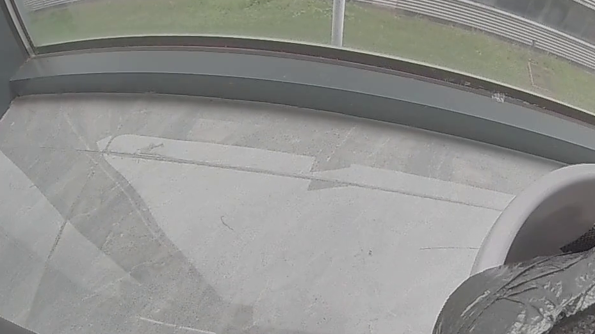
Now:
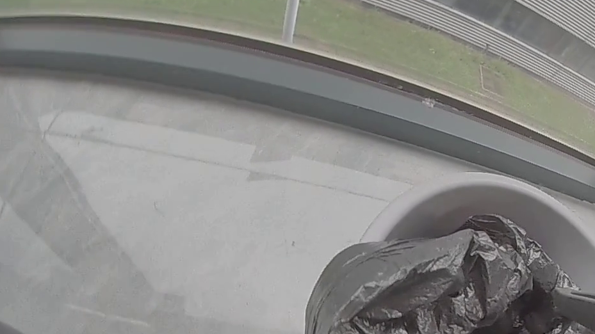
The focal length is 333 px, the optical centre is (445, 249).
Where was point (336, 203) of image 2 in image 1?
[411, 208]
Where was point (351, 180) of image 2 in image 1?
[425, 183]
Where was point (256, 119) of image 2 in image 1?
[320, 126]
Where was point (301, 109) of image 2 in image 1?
[365, 113]
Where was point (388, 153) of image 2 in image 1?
[459, 153]
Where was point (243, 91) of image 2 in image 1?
[304, 98]
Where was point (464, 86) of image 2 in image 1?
[531, 79]
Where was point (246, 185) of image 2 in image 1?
[315, 194]
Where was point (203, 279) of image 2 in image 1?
[276, 293]
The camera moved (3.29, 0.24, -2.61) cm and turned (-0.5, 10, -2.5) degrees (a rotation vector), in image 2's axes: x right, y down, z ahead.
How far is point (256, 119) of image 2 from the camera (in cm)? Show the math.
Same point in image 1: (320, 126)
Lens distortion: too large to triangulate
Depth ≈ 43.0 cm
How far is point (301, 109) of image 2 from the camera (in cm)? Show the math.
Same point in image 1: (365, 113)
Lens distortion: too large to triangulate
Depth ≈ 45.9 cm
